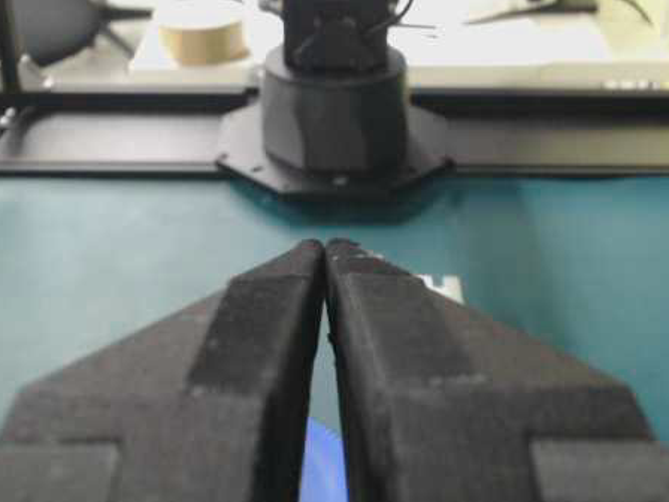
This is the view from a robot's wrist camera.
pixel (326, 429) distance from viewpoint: 518 millimetres
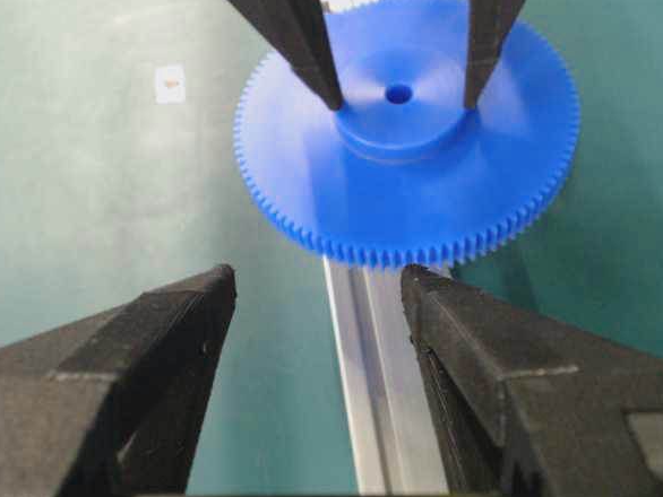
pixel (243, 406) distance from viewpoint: 352 millimetres
